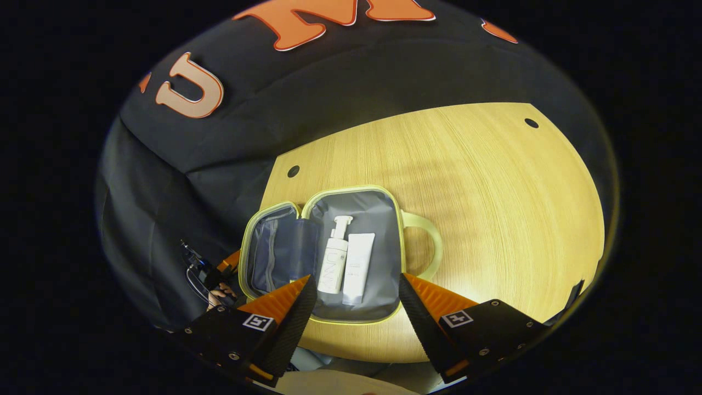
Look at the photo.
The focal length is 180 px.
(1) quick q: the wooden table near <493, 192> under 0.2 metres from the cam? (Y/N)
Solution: N.
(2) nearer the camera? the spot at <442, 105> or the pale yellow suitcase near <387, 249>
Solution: The pale yellow suitcase near <387, 249> is closest.
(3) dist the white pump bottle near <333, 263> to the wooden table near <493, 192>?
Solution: My estimate is 403 millimetres.
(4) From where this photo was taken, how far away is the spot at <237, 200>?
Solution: Approximately 722 millimetres.
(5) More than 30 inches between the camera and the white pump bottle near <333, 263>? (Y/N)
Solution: N.
